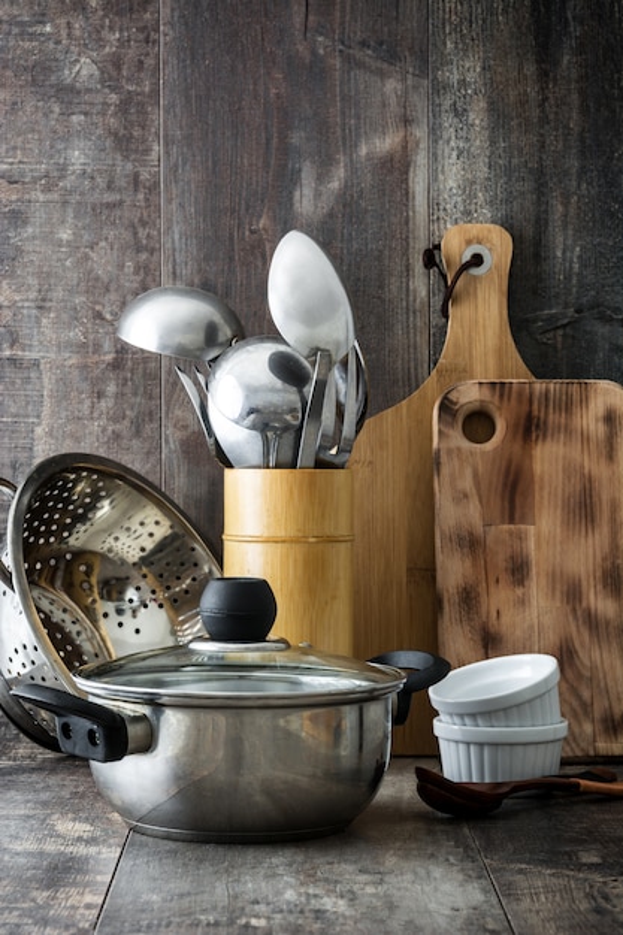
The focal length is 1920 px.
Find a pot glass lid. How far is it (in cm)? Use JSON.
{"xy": [239, 677], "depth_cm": 113.9}
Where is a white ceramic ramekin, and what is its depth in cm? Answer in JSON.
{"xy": [499, 752], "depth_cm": 128.9}
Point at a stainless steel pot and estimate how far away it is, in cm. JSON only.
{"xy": [236, 735], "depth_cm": 112.5}
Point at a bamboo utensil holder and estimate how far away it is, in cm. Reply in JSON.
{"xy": [295, 548], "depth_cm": 137.5}
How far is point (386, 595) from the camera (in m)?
1.503
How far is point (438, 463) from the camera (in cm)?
146.0
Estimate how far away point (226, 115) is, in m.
1.563
